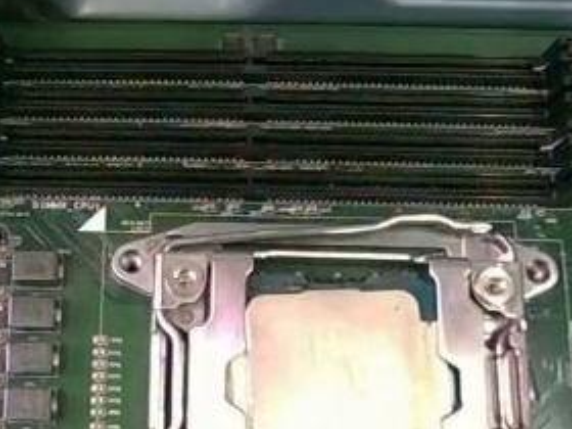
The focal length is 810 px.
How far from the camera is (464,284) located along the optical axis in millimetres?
189

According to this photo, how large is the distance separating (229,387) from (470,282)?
0.194ft

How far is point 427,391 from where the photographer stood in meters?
0.18

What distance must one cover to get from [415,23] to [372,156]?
38 millimetres

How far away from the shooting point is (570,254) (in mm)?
202

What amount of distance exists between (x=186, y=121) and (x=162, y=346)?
0.06 metres

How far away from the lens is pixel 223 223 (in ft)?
0.62

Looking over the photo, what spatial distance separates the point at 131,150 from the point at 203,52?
30 mm

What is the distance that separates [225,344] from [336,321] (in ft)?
0.08

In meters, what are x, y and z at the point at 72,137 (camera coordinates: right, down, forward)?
(-0.050, -0.018, 0.189)

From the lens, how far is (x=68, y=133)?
0.19 metres

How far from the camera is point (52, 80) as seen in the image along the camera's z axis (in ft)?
0.64

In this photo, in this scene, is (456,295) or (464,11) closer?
(456,295)

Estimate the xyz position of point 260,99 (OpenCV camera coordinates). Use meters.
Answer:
(-0.007, -0.027, 0.198)

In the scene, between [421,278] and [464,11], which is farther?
[464,11]

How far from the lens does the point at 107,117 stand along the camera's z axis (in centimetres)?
19.4

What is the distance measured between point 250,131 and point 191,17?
0.04m

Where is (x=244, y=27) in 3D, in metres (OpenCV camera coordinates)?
(-0.011, -0.046, 0.207)

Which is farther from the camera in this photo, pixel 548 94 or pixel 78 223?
pixel 548 94

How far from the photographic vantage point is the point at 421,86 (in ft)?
0.68

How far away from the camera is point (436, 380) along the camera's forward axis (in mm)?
181
